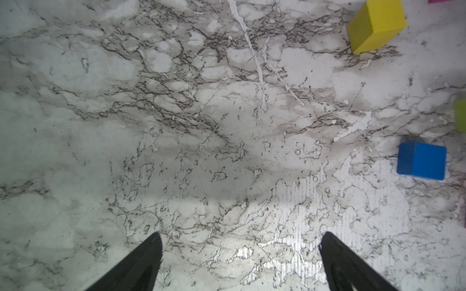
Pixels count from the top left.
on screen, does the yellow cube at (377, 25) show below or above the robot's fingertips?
above

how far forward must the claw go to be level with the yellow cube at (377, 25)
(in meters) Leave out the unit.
0.113

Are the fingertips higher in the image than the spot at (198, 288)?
yes

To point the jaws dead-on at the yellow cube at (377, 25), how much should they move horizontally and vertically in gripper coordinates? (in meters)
right 0.124 and up 0.115

